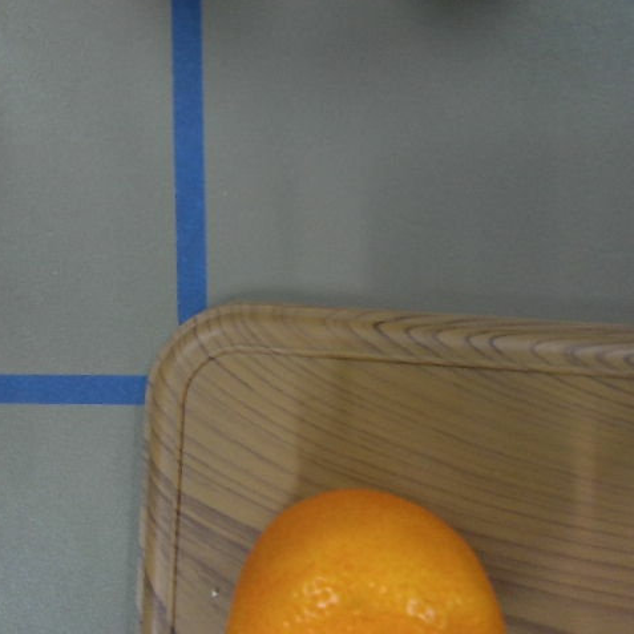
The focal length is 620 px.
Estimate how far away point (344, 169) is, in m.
0.199
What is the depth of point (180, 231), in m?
0.204
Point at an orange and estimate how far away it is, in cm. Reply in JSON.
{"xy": [352, 561], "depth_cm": 14.5}
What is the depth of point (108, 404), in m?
0.207
